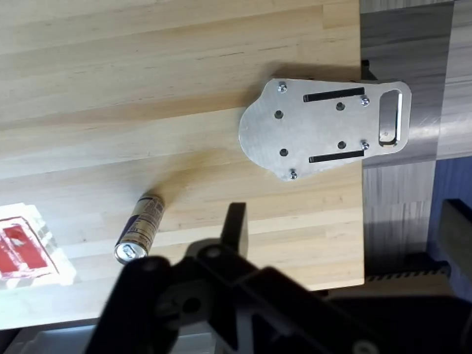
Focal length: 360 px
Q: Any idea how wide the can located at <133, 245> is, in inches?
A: About 2.0 in.
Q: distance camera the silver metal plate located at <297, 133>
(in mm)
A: About 599 mm.
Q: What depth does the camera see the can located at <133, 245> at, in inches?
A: About 22.1 in.
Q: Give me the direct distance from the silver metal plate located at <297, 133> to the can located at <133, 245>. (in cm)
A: About 31.7 cm.
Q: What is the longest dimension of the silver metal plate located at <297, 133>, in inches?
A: About 11.2 in.
